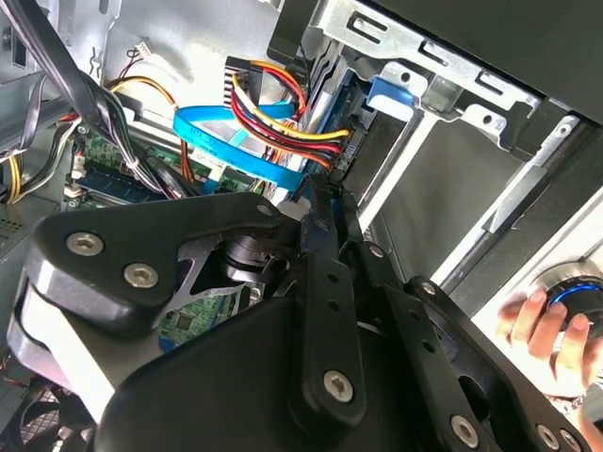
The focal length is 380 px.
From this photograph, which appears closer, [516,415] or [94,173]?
[516,415]

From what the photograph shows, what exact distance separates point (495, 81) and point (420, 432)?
109 millimetres

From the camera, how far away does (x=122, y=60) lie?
0.885ft

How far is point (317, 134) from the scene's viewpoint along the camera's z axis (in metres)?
0.148

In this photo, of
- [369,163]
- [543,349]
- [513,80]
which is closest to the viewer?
[513,80]

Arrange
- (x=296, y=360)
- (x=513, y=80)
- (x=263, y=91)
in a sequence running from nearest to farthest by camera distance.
(x=296, y=360)
(x=513, y=80)
(x=263, y=91)

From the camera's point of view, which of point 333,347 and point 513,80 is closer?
point 333,347

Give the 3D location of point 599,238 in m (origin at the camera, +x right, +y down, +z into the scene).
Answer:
(0.293, 0.014, 0.360)

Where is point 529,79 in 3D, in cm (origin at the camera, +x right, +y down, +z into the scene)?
(7.3, -4.6, 11.6)

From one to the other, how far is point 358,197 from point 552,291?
315 mm

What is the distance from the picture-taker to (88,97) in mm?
180

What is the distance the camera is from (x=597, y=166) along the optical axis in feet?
0.430

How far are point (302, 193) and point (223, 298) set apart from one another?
262mm

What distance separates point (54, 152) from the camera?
297 mm

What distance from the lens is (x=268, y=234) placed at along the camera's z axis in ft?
0.355

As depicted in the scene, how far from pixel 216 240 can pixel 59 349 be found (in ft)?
0.133

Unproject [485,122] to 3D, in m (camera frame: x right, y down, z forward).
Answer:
(0.070, -0.038, 0.139)

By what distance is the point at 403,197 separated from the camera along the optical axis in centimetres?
28.0

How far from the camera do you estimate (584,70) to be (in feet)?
0.377

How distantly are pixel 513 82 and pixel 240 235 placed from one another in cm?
10.1

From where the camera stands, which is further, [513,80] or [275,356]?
[513,80]

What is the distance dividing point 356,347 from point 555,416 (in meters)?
0.053

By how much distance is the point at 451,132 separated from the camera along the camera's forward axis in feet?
0.790
